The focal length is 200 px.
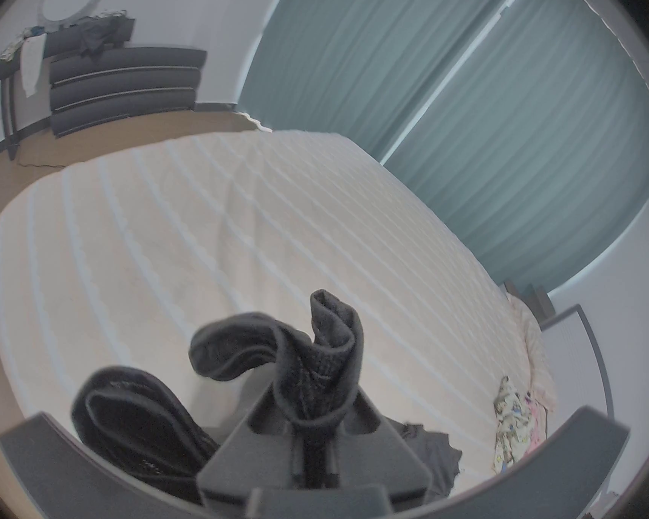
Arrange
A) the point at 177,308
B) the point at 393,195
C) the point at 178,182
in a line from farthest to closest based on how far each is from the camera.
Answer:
1. the point at 393,195
2. the point at 178,182
3. the point at 177,308

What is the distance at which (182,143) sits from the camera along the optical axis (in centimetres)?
36.0

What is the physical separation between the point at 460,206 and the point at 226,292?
1541 millimetres

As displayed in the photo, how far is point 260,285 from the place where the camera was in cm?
27.6

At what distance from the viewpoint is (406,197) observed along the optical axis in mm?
933

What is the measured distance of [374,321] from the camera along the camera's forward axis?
0.35 m

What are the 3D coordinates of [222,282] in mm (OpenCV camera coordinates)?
(-139, 31, 247)

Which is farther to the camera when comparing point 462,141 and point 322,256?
point 462,141

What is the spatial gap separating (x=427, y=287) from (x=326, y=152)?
631 mm

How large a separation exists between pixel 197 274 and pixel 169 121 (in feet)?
5.43

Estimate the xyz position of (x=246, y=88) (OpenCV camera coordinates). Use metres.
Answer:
(-0.732, -1.662, 1.434)

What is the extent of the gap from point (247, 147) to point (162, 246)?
39.1 centimetres

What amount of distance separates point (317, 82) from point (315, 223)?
4.973 ft

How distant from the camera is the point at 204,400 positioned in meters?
0.16

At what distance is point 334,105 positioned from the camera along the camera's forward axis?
49.89 inches

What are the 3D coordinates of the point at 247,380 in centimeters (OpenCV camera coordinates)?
(-8.1, 13.0, 18.2)

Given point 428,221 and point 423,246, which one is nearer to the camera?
point 423,246

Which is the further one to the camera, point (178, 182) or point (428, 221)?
point (428, 221)

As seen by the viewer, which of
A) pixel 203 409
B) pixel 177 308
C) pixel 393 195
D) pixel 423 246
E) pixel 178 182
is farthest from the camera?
pixel 393 195

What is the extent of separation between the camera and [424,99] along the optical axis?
97.8cm

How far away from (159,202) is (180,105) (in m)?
1.79

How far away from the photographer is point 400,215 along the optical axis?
72.7 cm

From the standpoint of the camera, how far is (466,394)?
0.36 metres
